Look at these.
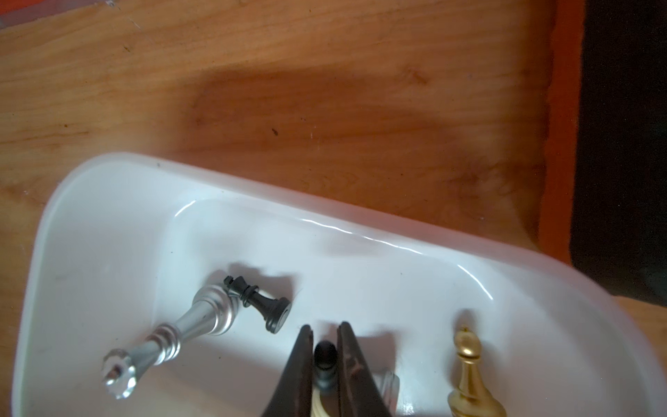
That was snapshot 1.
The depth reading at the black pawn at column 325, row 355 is 8.6 centimeters.
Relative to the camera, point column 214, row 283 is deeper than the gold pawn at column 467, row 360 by 4.3 centimeters.
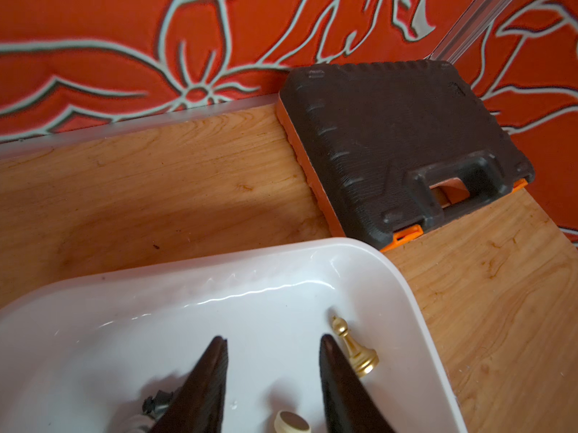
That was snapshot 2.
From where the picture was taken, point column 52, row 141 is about 20.6 centimeters away.
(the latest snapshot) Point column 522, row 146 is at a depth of 43.8 centimeters.
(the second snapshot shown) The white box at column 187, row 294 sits 16.7 centimeters from the camera.
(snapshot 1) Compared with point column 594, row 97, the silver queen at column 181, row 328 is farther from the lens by 3.9 centimeters.
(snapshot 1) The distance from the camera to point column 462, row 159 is 13.1 centimeters.
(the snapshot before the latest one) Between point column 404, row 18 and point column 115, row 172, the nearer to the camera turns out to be point column 115, row 172.
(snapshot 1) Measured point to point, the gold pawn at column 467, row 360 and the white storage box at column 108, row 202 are 20.4 centimeters apart.
